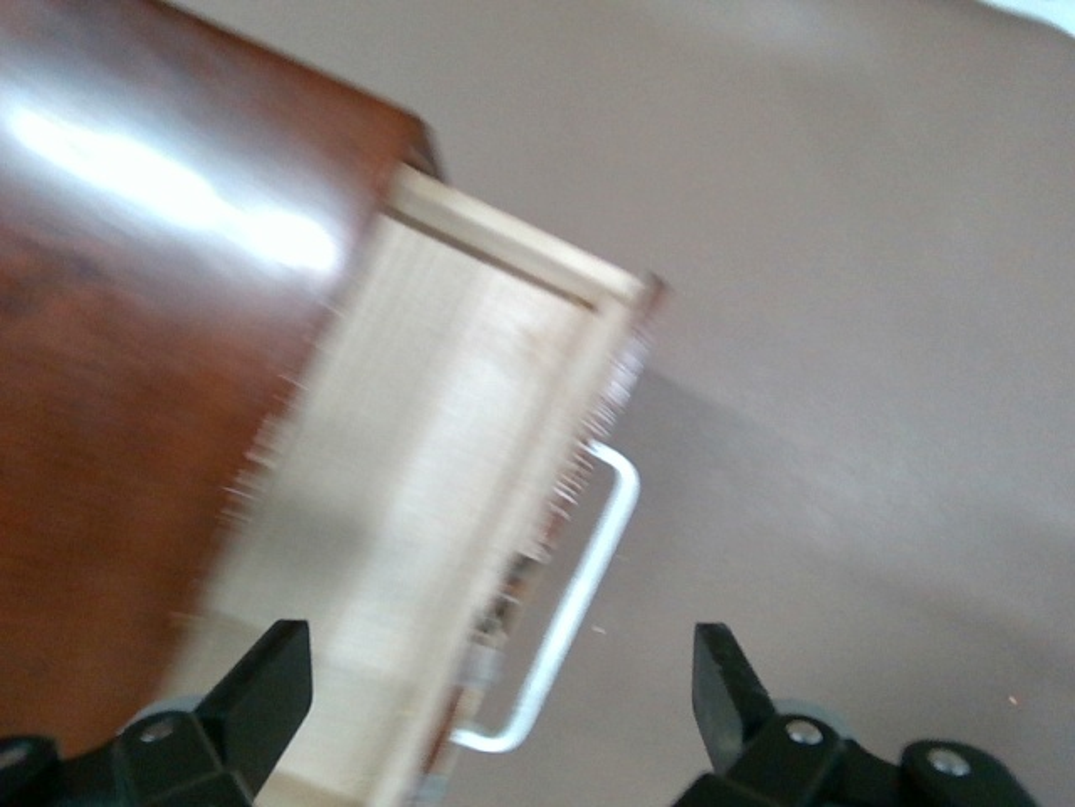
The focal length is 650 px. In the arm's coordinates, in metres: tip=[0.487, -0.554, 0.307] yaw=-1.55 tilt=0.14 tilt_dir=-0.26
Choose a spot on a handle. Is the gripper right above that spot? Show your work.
Handle: pixel (622, 503)
Going straight down, the gripper lands at: (510, 558)
Offset right in the picture ≈ 0.080 m
Offset up in the picture ≈ 0.008 m
Picture right, in the arm's axes = (cos(yaw), sin(yaw)) = (cos(-1.55), sin(-1.55)) = (0.021, -1.000)
Picture up, in the arm's axes = (-sin(yaw), cos(yaw)) = (1.000, 0.021)
Move = offset right * picture right + offset up * picture up = 0.080 * (0.021, -1.000) + 0.008 * (1.000, 0.021) = (0.010, -0.080) m
Target = tip + move = (0.487, -0.554) + (0.010, -0.080) = (0.497, -0.634) m
Distance to move = sqrt(0.010^2 + (-0.080)^2) = 0.081 m
Lined up (within 0.02 m)? 0.081 >= 0.02, so no
